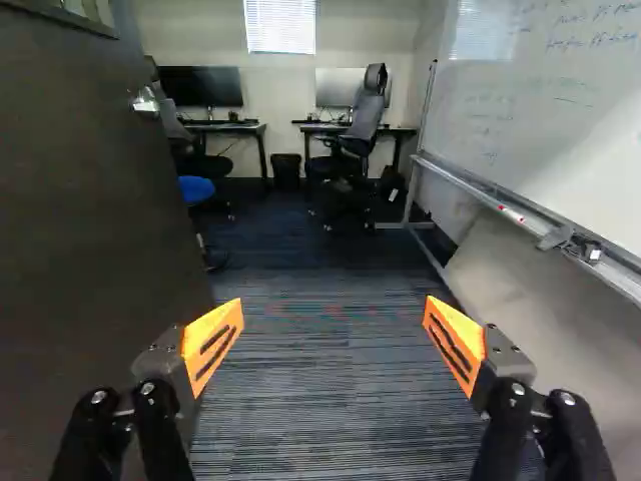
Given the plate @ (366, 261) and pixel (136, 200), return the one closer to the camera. not in the image
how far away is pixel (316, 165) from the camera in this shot 6.6 feet
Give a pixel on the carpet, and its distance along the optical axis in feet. (321, 381), 3.3 feet
